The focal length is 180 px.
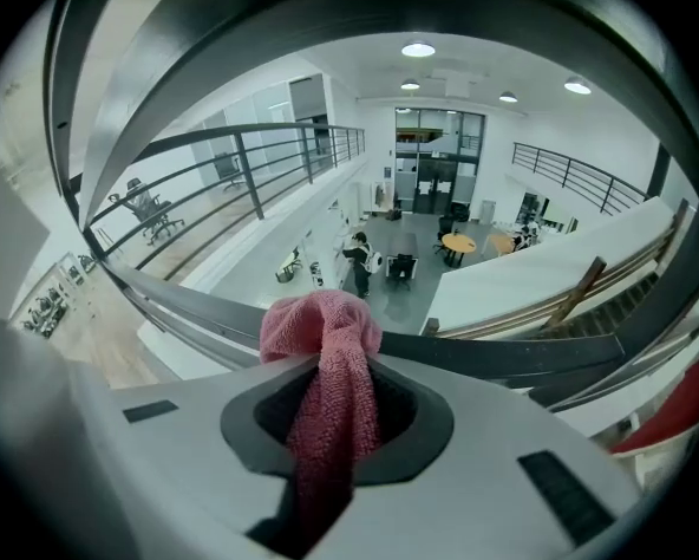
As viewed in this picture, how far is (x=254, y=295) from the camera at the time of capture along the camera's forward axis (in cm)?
142.3

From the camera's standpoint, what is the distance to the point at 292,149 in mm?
3916

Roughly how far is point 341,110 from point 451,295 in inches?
199.61

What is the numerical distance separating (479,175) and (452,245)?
387.6cm

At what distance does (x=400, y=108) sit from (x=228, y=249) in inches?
295.11

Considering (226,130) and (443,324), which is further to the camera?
(443,324)

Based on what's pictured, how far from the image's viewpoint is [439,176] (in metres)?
6.228

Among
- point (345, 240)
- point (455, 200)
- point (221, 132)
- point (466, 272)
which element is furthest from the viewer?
point (455, 200)

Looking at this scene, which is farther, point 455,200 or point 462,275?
point 455,200

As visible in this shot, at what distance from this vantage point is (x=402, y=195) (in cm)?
711.2

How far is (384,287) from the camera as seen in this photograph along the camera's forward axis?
473.0 cm

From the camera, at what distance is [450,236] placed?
16.006 ft

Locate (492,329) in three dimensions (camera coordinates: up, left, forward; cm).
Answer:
(-71.6, -201.1, 213.9)

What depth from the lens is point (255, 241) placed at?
133.8 cm

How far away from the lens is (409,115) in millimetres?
4988

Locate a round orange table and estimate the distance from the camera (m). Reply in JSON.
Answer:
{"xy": [459, 243], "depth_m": 4.595}

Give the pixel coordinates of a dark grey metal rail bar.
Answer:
[190,305]

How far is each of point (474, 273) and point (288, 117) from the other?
518.0 cm

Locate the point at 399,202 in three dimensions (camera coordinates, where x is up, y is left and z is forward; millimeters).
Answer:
(3368, -2226, 7346)
